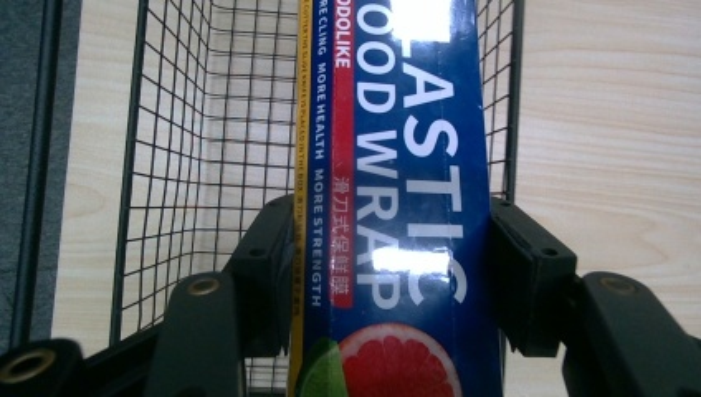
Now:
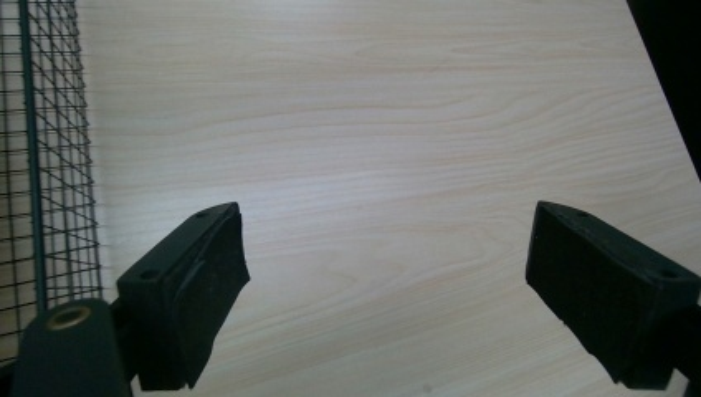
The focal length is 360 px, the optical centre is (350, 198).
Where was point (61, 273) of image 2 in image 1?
hidden
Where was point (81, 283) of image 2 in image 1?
hidden
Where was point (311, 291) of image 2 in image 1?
[619, 256]
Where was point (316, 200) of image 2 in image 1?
[648, 161]
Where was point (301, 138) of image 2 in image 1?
[650, 85]
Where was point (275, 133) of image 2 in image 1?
[623, 74]
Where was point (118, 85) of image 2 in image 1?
out of view
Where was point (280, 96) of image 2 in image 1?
[639, 31]
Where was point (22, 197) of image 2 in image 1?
hidden
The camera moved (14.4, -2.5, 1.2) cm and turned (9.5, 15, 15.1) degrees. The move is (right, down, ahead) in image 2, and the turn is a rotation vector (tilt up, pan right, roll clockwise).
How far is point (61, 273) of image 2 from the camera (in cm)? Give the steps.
Same point in image 1: hidden, so can't triangulate
Depth by eye: about 20.6 cm
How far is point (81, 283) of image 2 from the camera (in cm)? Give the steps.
Same point in image 1: hidden, so can't triangulate
Depth by eye: about 20.8 cm
